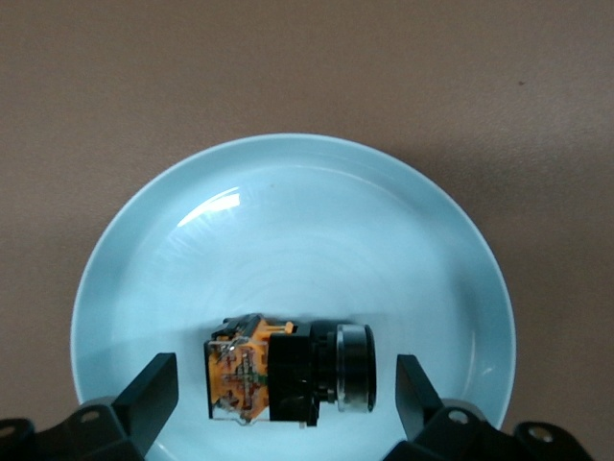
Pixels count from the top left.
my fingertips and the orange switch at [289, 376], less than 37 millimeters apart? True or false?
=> true
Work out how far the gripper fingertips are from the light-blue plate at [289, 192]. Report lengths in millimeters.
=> 80 millimeters
